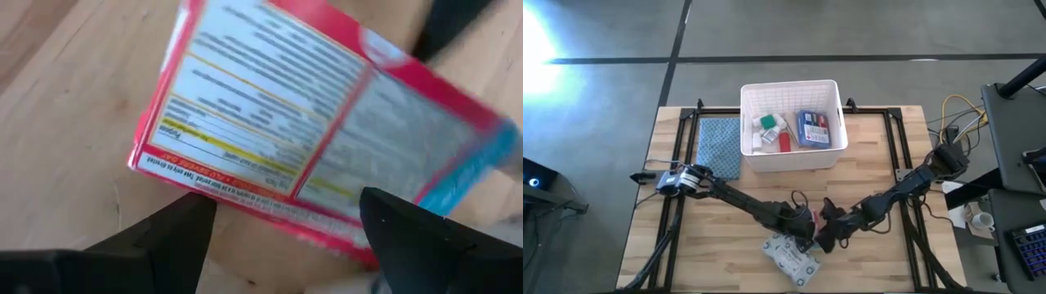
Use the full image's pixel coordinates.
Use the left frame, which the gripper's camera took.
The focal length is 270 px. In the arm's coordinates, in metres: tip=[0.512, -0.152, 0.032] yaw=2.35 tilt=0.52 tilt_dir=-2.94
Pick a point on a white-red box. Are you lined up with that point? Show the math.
White-red box: at (310, 123)
Where the gripper would land: (288, 195)
Error right in the image ≈ 0.000 m
Error up in the image ≈ 0.027 m
Image right, in the arm's axes = (cos(yaw), sin(yaw)) = (cos(2.35), sin(2.35)) = (-0.703, 0.711)
Image up, in the arm's axes = (-sin(yaw), cos(yaw)) = (-0.711, -0.703)
Move = error right × image right + error up × image up = 0.000 × (-0.703, 0.711) + 0.027 × (-0.711, -0.703) = (-0.019, -0.019) m
Target = tip + move = (0.512, -0.152) + (-0.019, -0.019) = (0.493, -0.171) m
Distance to move = √((-0.019)² + (-0.019)²) = 0.027 m
Lined up (within 0.02 m)? 0.027 ≥ 0.02, so no
